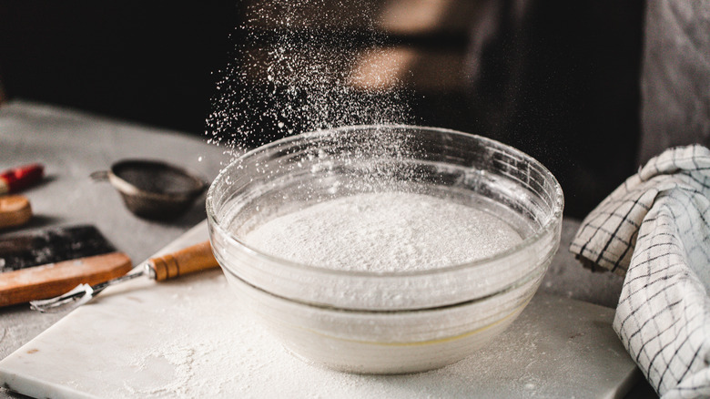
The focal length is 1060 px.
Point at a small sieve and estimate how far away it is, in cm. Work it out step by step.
Pixel: (154, 187)
Endpoints: (91, 174), (198, 196)
Span in the image = √((198 - 91)² + (196 - 174)²) = 109 px
Real span ≈ 9.9 cm
Distance from the camera = focal length × real span / span in the image = 1060 × 9.9 / 109 = 96.3 cm
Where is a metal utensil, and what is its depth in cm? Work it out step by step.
Pixel: (145, 269)
Endpoints: (30, 307), (210, 252)
Span in the image = √((210 - 30)² + (307 - 252)²) = 188 px
Real span ≈ 14.0 cm
Distance from the camera = focal length × real span / span in the image = 1060 × 14.0 / 188 = 78.9 cm
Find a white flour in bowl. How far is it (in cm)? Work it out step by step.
Pixel: (383, 233)
Endpoints: (244, 239), (517, 233)
Span in the image = √((517 - 244)² + (239 - 233)²) = 273 px
Real span ≈ 18.1 cm
Distance from the camera = focal length × real span / span in the image = 1060 × 18.1 / 273 = 70.3 cm
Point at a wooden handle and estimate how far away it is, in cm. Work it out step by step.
Pixel: (183, 261)
Endpoints: (153, 270), (212, 254)
Span in the image = √((212 - 153)² + (270 - 254)²) = 61 px
Real span ≈ 4.6 cm
Distance from the camera = focal length × real span / span in the image = 1060 × 4.6 / 61 = 79.9 cm
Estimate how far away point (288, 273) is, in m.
0.625
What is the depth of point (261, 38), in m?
0.772
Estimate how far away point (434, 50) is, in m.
0.917
